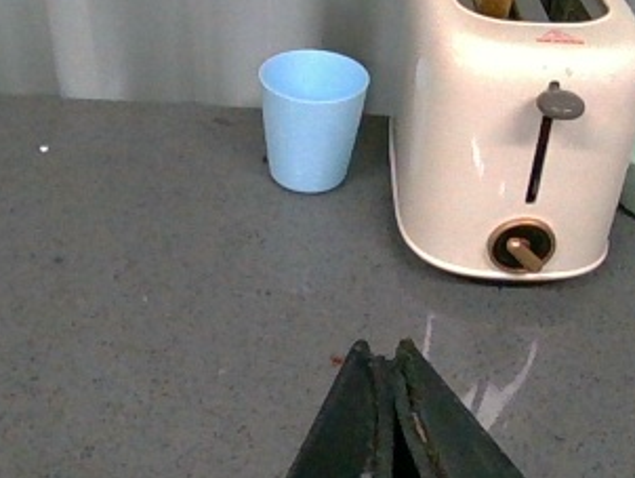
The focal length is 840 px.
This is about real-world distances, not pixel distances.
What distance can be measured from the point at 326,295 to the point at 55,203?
0.209m

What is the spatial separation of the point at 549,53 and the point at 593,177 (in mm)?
80

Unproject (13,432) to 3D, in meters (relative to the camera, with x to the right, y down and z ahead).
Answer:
(-0.153, 0.097, 0.423)

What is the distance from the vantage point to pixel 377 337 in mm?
490

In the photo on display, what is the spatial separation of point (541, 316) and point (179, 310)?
217 millimetres

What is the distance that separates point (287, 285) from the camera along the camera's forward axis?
0.524 metres

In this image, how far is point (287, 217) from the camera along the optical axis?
58.0 cm

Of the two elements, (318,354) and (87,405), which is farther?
(318,354)

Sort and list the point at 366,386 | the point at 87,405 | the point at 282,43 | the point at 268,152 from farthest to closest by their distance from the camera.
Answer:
1. the point at 282,43
2. the point at 268,152
3. the point at 87,405
4. the point at 366,386

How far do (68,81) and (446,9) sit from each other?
1.196ft

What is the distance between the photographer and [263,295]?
1.687ft

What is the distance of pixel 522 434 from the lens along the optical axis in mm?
439

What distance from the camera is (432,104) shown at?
474 mm

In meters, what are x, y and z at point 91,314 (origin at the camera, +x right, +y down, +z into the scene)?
(-0.133, 0.044, 0.495)

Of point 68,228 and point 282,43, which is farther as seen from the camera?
point 282,43

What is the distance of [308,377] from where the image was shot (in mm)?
463

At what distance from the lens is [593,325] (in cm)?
50.8

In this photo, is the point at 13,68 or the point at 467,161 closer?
the point at 467,161

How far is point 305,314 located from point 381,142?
214 millimetres

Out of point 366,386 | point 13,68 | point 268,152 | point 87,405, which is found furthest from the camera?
point 13,68

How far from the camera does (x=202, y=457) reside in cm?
41.6

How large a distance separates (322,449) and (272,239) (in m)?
0.485

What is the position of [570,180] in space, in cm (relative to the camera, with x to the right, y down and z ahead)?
(14.2, -3.3, 47.4)
